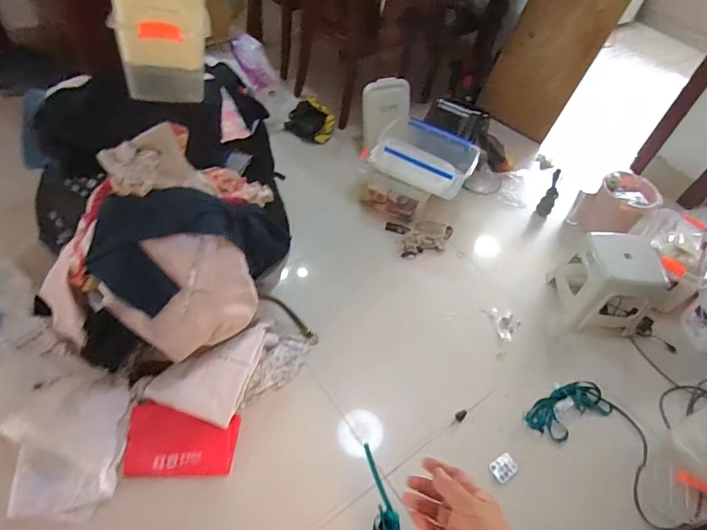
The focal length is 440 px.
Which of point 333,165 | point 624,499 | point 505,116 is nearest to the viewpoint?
point 624,499

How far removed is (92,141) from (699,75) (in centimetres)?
248.6

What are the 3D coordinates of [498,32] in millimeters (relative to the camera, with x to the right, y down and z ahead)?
(722, -1159, 2213)

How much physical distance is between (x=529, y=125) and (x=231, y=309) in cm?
184.5

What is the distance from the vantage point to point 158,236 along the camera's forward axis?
1127 mm

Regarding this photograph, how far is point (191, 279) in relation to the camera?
3.744 feet

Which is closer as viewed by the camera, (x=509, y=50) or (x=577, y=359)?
(x=577, y=359)

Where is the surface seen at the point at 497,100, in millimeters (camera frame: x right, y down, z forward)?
(756, -861, 2327)

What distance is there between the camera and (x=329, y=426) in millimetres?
1289

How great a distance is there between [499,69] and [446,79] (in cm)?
27.5

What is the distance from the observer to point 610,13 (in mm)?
1946

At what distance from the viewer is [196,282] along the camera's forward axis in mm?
1152

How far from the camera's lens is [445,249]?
174.0 cm

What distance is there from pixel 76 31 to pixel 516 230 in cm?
182.7

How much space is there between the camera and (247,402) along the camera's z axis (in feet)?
4.304

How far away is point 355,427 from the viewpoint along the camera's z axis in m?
1.289

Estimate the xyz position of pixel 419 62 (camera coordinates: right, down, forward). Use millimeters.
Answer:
(351, -1077, 2371)

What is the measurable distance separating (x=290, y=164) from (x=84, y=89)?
0.867 meters

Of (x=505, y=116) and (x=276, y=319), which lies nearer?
(x=276, y=319)

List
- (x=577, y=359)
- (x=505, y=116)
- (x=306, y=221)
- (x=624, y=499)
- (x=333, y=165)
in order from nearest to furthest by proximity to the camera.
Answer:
(x=624, y=499) → (x=577, y=359) → (x=306, y=221) → (x=333, y=165) → (x=505, y=116)

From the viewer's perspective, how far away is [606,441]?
126.1cm

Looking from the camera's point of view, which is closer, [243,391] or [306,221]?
[243,391]

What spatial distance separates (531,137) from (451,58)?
1.943 ft
